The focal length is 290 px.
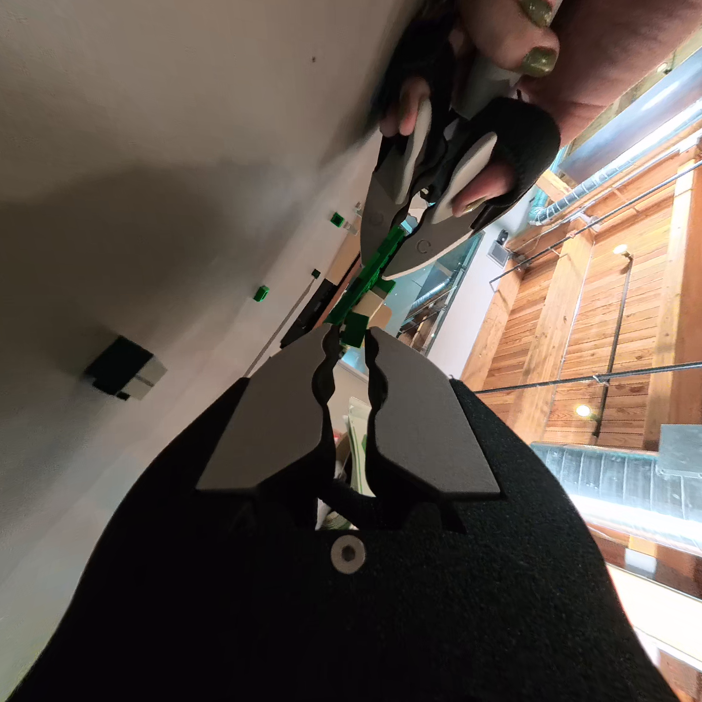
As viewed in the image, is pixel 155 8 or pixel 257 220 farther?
pixel 257 220

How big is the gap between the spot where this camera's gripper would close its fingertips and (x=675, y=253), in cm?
403.2

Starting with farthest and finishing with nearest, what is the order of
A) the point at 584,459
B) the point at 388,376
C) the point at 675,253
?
the point at 675,253, the point at 584,459, the point at 388,376

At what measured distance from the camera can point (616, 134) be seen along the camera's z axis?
3.758 meters

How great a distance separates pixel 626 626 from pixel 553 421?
12.996 feet

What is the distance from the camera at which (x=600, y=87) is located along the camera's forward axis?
0.386 ft

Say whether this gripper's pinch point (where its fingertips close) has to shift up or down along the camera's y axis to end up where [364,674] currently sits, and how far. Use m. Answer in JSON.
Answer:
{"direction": "down", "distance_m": 0.051}

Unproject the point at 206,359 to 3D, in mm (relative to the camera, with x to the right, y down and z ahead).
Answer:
(-71, 4, 145)

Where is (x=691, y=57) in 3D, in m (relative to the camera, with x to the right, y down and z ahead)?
(3.540, -3.051, 3.058)

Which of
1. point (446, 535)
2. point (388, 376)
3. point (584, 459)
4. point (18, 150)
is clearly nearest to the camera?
point (18, 150)

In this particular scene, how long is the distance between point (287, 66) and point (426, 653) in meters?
0.104

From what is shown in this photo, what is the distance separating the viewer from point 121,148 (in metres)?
0.039

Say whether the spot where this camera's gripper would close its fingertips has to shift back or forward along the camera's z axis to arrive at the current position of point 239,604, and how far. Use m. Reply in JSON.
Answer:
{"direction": "back", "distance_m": 0.100}

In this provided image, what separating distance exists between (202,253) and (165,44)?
45mm

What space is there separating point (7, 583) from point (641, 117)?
5.732 metres

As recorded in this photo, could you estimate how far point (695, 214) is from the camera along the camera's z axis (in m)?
2.851

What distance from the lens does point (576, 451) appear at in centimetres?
197.1

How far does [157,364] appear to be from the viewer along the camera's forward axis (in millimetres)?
72

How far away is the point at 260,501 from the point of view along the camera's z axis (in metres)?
0.062

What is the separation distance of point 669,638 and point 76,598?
2552 mm

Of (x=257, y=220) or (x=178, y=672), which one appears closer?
(x=178, y=672)

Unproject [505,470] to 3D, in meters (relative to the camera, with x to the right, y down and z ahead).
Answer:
(0.035, 0.027, 0.067)

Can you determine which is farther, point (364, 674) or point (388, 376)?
point (388, 376)

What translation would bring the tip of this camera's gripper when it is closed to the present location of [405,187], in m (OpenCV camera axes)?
(0.028, -0.074, 0.008)

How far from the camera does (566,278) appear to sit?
13.093 feet

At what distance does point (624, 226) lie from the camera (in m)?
4.031

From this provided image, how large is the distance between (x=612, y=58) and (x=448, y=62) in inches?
2.36
